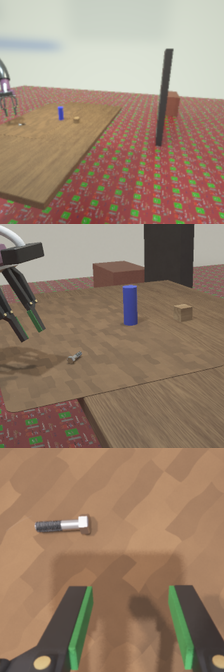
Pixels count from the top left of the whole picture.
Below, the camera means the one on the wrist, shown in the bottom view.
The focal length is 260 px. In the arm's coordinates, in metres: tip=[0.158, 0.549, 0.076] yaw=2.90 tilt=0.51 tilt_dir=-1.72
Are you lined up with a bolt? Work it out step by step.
Bolt: pixel (66, 524)
Going straight down, the gripper lands at: (134, 591)
Error right in the picture ≈ -0.048 m
Error up in the picture ≈ 0.047 m
Picture right, in the arm's axes = (cos(yaw), sin(yaw)) = (cos(2.90), sin(2.90)) = (-0.971, 0.239)
Picture up, in the arm's axes = (-sin(yaw), cos(yaw)) = (-0.239, -0.971)
Move = error right * picture right + error up * picture up = -0.048 * (-0.971, 0.239) + 0.047 * (-0.239, -0.971) = (0.035, -0.057) m
Goal = tip + move = (0.158, 0.549) + (0.035, -0.057) = (0.193, 0.492) m
Distance to move = sqrt(0.035^2 + (-0.057)^2) = 0.067 m
Lined up (within 0.02 m)? 0.067 >= 0.02, so no
